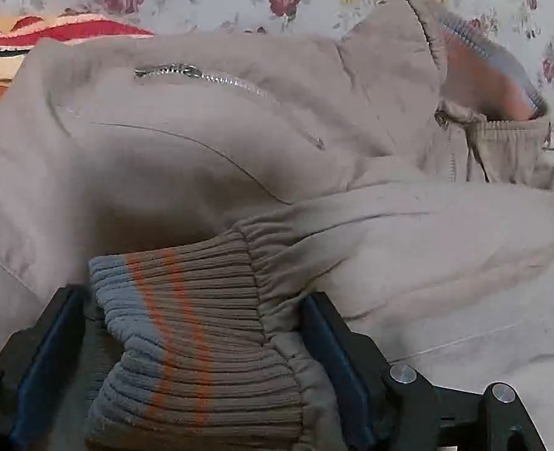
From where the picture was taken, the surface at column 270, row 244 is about 118 mm away.
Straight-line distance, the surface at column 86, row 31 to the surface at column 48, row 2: 36 mm.
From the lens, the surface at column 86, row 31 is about 179 mm away.
